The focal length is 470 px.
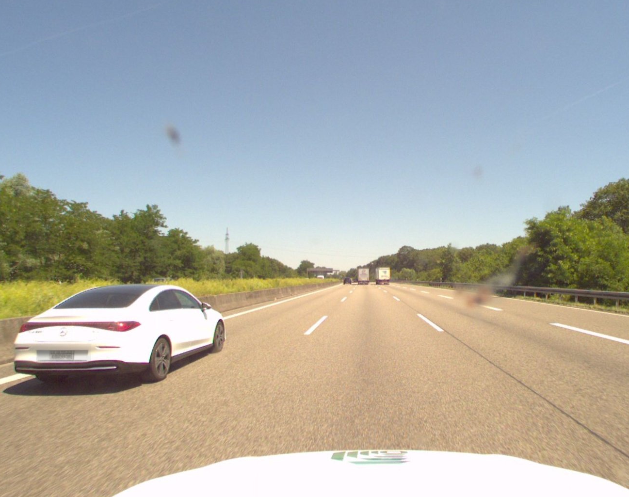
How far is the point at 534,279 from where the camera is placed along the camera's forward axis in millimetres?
33094

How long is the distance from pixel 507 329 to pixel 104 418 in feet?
34.4

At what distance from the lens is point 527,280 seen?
34688 mm

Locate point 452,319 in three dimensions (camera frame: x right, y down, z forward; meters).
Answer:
(4.91, 2.46, 15.93)

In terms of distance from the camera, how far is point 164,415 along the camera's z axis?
17.6ft

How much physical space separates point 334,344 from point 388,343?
123 centimetres

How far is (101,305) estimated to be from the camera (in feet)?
20.5

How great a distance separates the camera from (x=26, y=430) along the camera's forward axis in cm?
506

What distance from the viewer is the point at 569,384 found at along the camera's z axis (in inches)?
239

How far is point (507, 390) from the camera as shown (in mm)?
5845

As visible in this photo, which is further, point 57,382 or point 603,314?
point 603,314

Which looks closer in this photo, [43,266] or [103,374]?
[103,374]

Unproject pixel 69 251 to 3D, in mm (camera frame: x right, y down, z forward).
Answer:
(-26761, 461, 55533)

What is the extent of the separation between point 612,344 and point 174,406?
8789 mm

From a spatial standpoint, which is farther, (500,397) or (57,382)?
(500,397)

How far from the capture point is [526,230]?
3136 cm

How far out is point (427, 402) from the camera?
5.44m

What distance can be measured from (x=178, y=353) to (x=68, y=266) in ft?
162

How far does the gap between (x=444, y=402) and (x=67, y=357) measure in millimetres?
4178

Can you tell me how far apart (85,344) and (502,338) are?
8.87 metres

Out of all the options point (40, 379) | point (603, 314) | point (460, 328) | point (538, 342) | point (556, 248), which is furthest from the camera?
point (556, 248)

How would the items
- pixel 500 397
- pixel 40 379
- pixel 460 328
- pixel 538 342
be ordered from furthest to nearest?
pixel 460 328, pixel 538 342, pixel 500 397, pixel 40 379

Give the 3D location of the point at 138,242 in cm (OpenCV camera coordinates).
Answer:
(-2349, -61, 6734)
